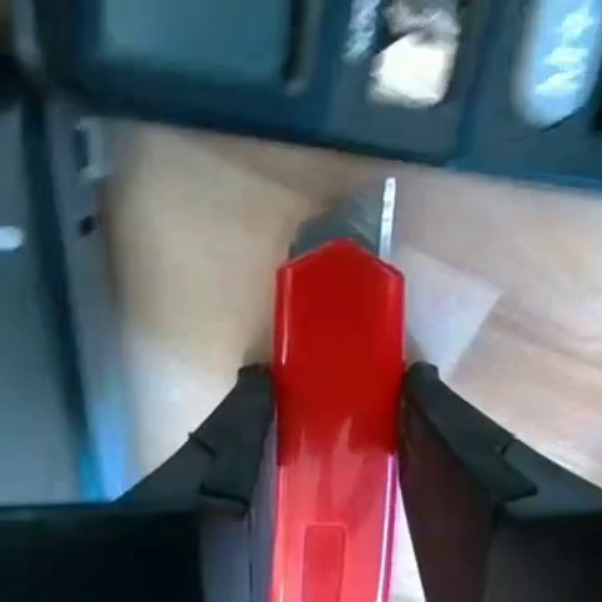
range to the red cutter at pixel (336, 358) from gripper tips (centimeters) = 1.5
